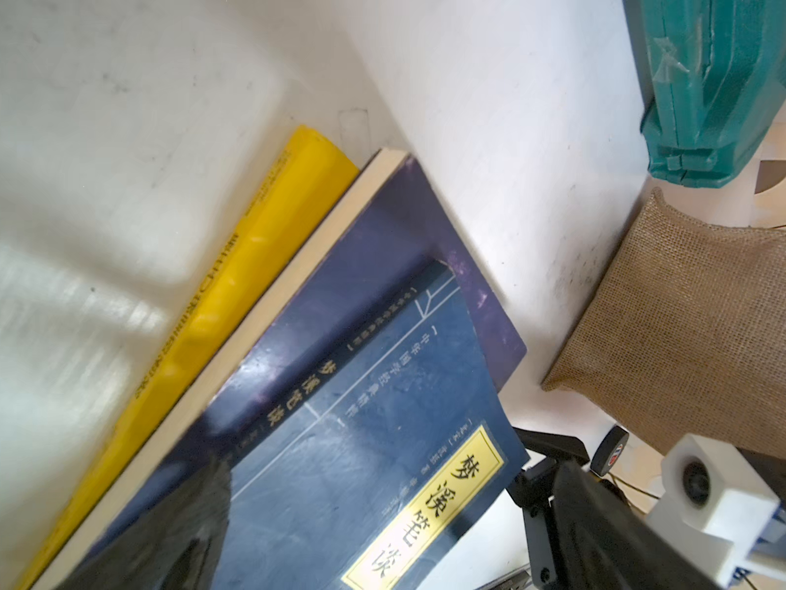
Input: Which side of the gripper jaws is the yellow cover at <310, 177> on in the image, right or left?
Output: left
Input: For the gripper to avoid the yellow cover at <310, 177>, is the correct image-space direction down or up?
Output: down
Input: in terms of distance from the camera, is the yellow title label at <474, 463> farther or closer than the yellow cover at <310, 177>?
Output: farther
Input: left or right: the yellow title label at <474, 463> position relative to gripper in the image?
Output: right
